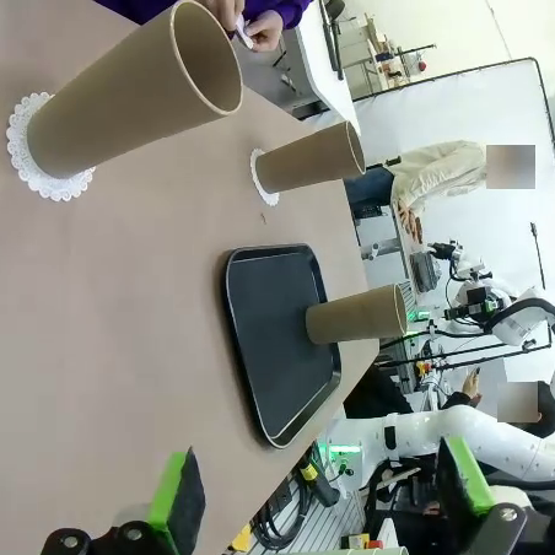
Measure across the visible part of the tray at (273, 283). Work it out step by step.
True size ≈ 26.2 cm
Opposite edges: (262, 247), (305, 424)
Apparent size = √((305 − 262)² + (424 − 247)²) = 182 px
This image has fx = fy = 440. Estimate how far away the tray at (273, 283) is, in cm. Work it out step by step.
Depth = focal length × true size ÷ apparent size = 440 × 26.2 ÷ 182 = 63.3 cm
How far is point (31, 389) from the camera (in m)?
0.25
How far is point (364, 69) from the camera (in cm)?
365.5
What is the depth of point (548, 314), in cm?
104.0
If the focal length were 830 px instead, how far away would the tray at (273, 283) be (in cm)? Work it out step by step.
Depth = focal length × true size ÷ apparent size = 830 × 26.2 ÷ 182 = 119.5 cm
